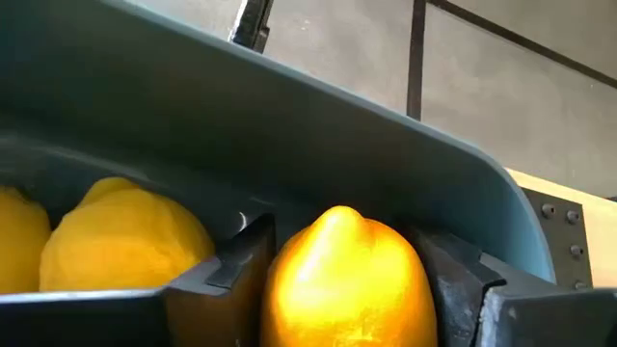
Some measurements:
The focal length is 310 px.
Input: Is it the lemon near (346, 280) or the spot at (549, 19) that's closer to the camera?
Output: lemon near (346, 280)
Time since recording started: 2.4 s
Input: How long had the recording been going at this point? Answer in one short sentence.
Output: The recording had been going for 2.4 s.
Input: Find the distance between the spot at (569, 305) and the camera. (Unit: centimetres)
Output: 4.3
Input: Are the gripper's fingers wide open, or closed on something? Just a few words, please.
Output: Closed on a fruit
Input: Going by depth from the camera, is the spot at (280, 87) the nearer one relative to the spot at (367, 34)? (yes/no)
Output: Yes.
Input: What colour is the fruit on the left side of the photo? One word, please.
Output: Yellow
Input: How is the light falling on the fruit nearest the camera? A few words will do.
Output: Brightly, with shiny highlights
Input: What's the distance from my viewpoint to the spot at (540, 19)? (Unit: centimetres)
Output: 181.9
